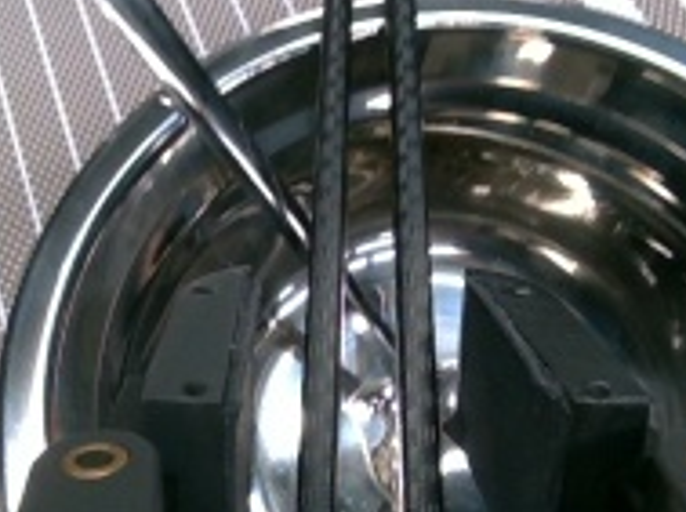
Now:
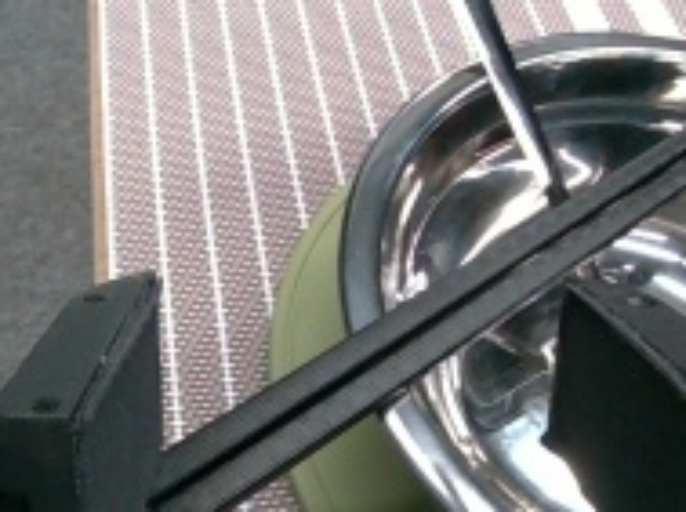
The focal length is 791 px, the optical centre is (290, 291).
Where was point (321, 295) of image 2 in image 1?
hidden
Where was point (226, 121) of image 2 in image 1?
out of view
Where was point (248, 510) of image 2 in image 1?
out of view
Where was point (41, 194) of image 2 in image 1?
out of view
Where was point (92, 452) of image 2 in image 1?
on the gripper
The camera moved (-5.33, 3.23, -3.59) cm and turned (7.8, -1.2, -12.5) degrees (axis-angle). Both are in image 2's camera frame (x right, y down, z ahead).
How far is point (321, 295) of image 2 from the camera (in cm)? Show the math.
Same point in image 1: hidden, so can't triangulate
Depth: about 19.4 cm
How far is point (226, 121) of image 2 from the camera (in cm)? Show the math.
Same point in image 1: out of view, so can't triangulate
Depth: about 23.3 cm
